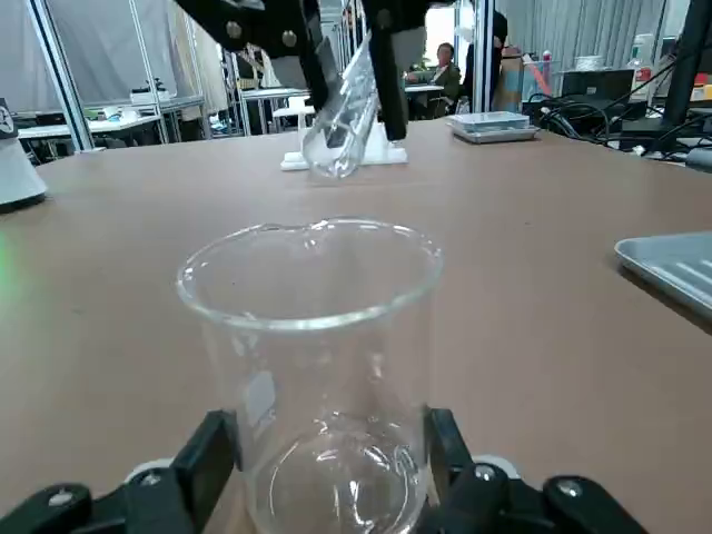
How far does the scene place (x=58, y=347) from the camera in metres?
0.277

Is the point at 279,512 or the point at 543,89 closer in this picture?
the point at 279,512

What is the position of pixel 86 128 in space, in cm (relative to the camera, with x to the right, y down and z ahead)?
(-80.5, -41.7, 126.8)

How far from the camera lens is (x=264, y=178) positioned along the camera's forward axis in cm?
71.1

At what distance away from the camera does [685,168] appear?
0.572 m

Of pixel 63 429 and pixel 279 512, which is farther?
pixel 63 429

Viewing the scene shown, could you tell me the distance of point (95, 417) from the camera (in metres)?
0.213

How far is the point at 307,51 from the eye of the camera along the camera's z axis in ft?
0.716

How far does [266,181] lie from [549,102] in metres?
0.728

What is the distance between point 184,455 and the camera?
0.374ft

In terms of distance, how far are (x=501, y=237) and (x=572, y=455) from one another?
249 mm

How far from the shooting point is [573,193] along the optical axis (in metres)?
0.507

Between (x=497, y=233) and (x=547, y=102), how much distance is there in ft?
2.555

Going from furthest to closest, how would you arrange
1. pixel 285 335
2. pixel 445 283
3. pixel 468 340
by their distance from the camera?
1. pixel 445 283
2. pixel 468 340
3. pixel 285 335

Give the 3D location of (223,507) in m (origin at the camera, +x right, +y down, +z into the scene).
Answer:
(-0.051, 0.091, 0.163)

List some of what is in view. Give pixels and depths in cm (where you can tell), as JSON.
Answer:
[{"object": "test tube", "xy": [345, 107], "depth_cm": 23.8}, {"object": "beaker", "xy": [312, 357]}]

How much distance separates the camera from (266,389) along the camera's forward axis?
0.148 meters

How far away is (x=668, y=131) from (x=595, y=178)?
0.342m
